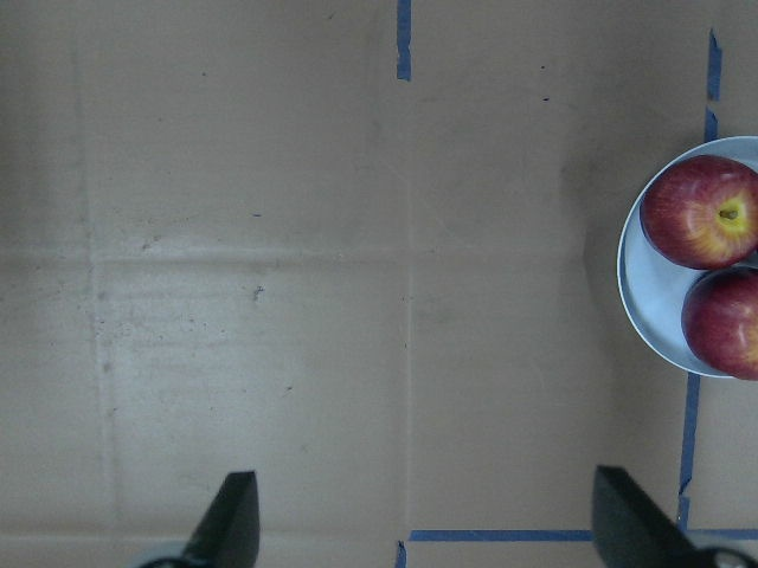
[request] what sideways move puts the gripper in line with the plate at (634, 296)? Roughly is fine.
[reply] right by 182 mm
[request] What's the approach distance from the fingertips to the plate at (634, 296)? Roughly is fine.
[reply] 272 mm
